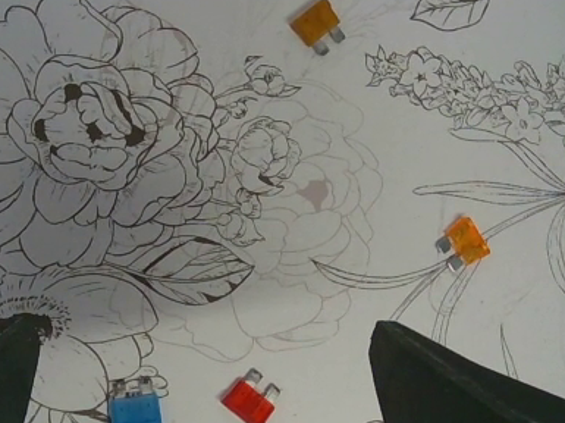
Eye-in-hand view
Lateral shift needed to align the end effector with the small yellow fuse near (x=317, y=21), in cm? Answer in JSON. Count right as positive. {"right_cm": 5.2}
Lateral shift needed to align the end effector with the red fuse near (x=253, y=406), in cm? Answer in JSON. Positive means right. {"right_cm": 2.4}
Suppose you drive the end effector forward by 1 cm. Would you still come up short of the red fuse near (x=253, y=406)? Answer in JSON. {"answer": true}
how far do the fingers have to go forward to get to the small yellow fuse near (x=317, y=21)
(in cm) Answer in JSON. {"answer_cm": 14.9}
